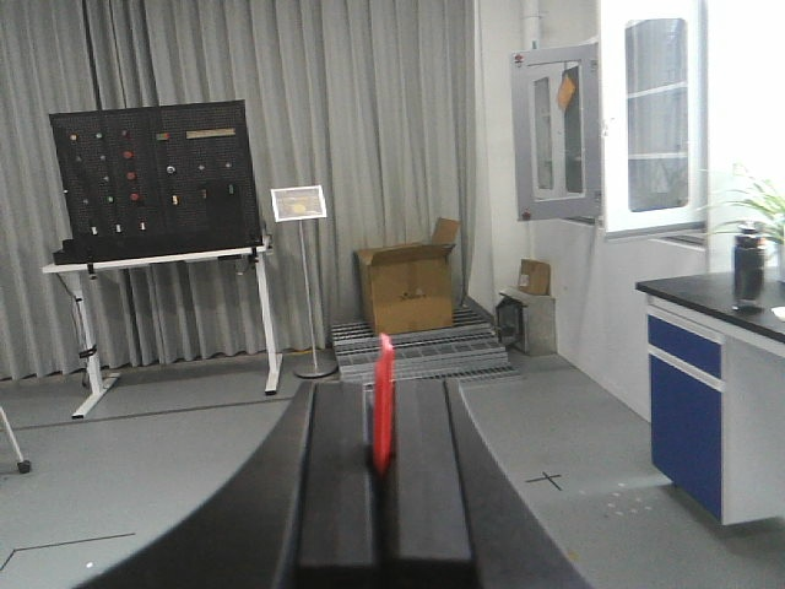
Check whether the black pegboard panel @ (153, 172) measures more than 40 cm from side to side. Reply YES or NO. YES
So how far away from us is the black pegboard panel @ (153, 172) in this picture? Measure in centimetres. 312.6 cm.
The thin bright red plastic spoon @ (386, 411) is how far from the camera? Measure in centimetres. Maybe 9.1 cm.
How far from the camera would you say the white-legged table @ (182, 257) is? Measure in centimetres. About 320.2 cm.
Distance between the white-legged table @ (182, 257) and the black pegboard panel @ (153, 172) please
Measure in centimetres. Just about 45.7 cm.
